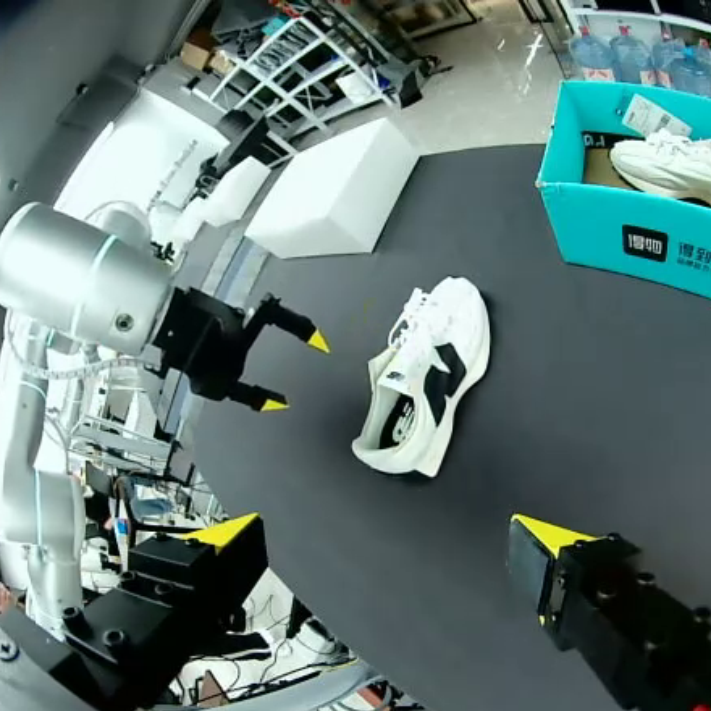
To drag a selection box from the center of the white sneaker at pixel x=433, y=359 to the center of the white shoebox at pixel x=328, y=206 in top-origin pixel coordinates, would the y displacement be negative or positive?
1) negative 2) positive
1
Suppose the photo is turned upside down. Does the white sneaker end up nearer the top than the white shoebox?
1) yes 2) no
1
